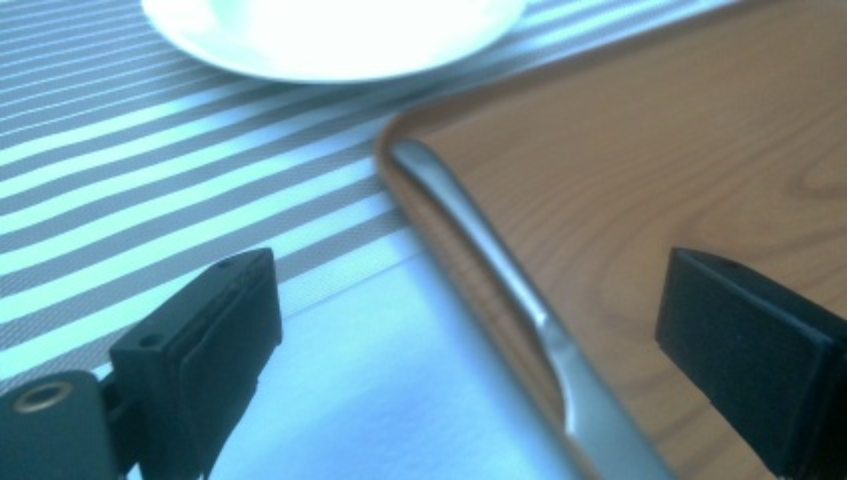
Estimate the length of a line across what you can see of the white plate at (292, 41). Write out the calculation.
Actual size ≈ 15.4 cm
Opposite edges: (170, 41), (494, 41)
Apparent size = 494 − 170 = 324 px
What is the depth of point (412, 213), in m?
0.178
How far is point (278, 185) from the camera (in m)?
0.197
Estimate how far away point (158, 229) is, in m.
0.181
